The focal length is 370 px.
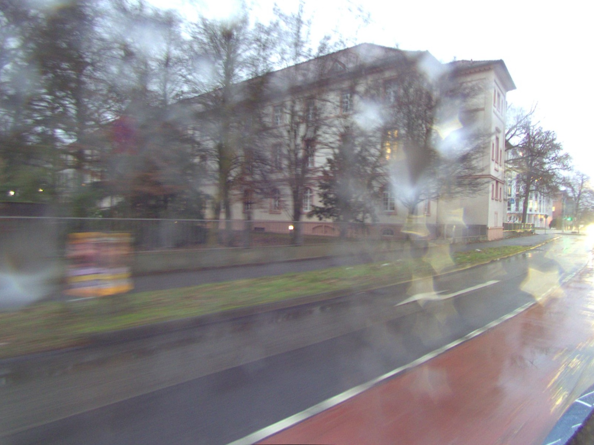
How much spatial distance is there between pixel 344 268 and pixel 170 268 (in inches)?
184

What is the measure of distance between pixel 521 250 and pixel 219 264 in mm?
17190

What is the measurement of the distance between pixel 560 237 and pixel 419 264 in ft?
117

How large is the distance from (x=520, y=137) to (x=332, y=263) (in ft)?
87.1

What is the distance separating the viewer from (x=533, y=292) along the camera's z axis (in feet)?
27.2

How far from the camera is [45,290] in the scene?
22.7ft

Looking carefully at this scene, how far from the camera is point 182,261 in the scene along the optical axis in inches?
380

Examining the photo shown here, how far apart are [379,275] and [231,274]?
149 inches

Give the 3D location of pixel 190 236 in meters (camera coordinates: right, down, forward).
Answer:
(-4.78, 0.62, 16.43)

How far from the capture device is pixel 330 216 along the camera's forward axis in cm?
2563

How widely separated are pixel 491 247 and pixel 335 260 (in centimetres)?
1131

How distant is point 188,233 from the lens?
1641cm

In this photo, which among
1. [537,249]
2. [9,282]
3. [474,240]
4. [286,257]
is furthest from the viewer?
[474,240]

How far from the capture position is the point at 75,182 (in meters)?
14.1

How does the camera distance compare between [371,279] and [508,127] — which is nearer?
[371,279]

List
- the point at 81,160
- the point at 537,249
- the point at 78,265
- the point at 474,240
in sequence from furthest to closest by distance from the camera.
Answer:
the point at 474,240 > the point at 537,249 > the point at 81,160 > the point at 78,265

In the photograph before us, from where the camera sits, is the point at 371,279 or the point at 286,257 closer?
the point at 371,279

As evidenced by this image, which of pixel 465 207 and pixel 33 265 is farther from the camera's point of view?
pixel 465 207

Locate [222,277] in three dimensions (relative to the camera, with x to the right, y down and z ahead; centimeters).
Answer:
(-179, 126, 876)

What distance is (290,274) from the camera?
9261mm

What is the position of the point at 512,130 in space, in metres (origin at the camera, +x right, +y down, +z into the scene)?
(20.20, -8.32, 34.73)

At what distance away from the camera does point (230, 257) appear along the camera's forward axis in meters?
10.7

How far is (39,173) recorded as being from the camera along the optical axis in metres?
11.5
